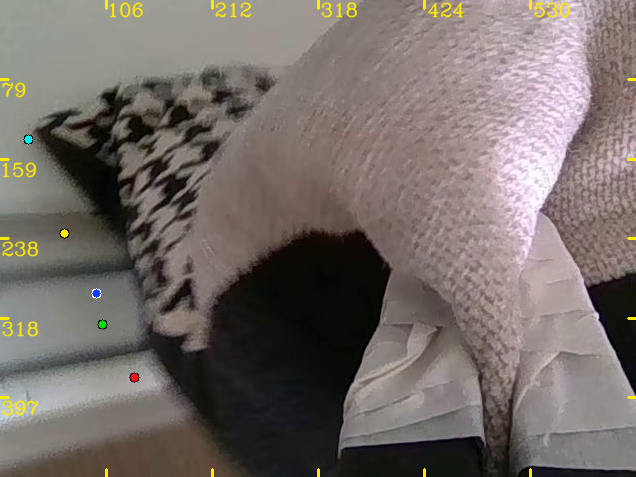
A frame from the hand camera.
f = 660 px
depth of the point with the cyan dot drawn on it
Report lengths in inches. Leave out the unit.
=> 17.1
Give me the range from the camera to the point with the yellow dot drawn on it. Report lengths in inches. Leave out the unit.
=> 16.7
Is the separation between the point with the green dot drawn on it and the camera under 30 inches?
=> yes
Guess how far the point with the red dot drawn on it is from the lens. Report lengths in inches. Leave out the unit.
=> 16.2
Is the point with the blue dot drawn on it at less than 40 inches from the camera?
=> yes
